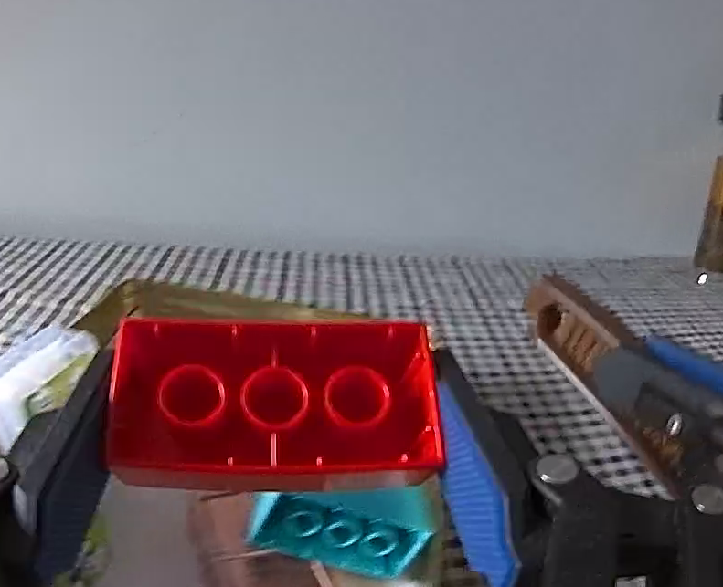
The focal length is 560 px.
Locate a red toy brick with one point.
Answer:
[275, 401]

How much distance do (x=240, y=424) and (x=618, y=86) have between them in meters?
0.572

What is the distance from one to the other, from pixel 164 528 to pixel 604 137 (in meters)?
0.547

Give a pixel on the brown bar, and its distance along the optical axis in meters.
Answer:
(572,334), 0.195 meters

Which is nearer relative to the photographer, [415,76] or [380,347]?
[380,347]

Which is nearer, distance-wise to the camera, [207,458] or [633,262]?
[207,458]

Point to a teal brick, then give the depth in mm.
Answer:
(342, 534), 201 mm

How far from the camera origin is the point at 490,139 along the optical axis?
1.743 ft

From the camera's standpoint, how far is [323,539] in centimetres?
20.0

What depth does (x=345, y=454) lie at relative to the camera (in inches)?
4.09

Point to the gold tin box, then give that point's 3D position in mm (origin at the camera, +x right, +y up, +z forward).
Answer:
[188,301], at (-107, -6, 336)

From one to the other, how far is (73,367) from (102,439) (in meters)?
0.127

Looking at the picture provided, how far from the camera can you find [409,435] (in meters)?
0.108

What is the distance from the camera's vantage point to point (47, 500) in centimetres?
6.8

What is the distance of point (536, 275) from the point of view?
1.808 feet

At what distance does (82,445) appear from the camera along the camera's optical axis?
0.084 meters

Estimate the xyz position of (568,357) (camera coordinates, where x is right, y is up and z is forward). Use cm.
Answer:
(7.6, -2.5, 19.5)

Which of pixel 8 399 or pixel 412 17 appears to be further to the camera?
pixel 412 17

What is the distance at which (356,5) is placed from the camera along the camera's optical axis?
458mm

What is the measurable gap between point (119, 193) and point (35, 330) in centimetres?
19.9

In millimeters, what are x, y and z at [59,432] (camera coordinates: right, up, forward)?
(-49, -25, 82)
